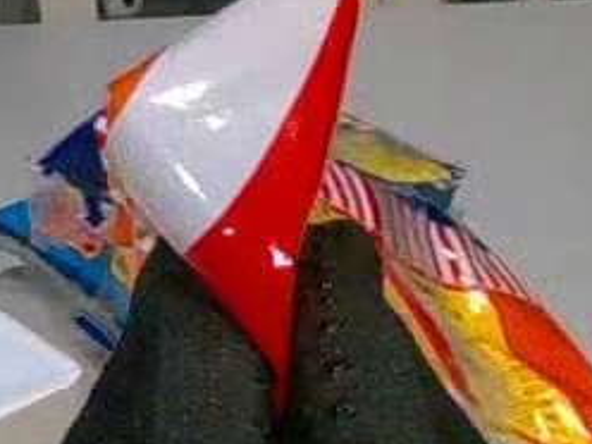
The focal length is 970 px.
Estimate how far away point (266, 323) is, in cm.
7.2
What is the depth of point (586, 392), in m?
0.139
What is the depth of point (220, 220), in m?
0.075
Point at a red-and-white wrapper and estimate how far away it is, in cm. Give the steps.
Pixel: (247, 139)
Opposite edges: (108, 108), (327, 155)
Size in pixels = √((327 − 108)² + (155 − 108)²) = 224 px
Actual size ≈ 1.9 cm
Depth = focal length × actual size ÷ size in pixels = 970 × 1.9 ÷ 224 = 8.2 cm
